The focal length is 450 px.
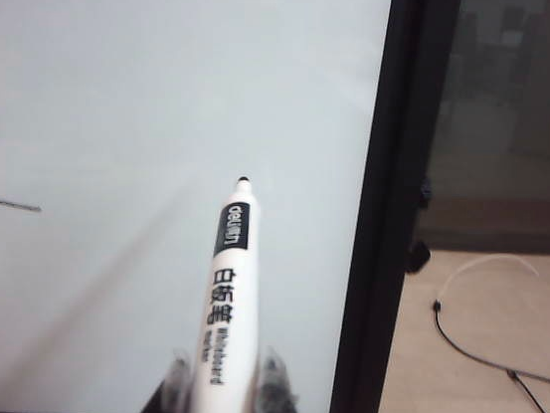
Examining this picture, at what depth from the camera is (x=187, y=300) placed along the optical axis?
0.348 metres

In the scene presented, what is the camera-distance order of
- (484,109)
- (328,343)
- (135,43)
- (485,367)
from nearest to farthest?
(135,43), (328,343), (485,367), (484,109)

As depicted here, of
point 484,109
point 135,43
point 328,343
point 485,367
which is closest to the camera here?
point 135,43

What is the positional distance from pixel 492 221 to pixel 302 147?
222.3 centimetres

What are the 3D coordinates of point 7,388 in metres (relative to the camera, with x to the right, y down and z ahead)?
(-0.220, 0.150, 0.373)

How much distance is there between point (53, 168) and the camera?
12.11 inches

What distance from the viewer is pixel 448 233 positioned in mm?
2271

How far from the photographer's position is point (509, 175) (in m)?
2.188

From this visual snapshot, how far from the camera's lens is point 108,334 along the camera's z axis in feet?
1.171

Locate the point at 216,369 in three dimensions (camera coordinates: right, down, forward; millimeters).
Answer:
(-11, 32, 89)

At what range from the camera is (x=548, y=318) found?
6.021 ft

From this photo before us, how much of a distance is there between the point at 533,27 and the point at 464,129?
50.2 cm

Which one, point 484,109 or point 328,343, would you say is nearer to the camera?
point 328,343

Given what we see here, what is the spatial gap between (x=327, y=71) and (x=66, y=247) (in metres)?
0.223

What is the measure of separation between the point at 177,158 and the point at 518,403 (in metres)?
1.486

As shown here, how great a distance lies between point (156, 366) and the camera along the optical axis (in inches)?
14.54

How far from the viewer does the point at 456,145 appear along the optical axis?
6.946ft

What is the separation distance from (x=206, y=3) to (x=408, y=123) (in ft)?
0.476

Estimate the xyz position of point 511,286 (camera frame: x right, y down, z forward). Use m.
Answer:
(1.053, 0.353, 2.057)

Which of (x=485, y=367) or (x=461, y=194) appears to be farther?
(x=461, y=194)

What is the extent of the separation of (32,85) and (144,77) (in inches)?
2.86

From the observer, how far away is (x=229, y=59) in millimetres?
285

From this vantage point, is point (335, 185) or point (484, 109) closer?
point (335, 185)
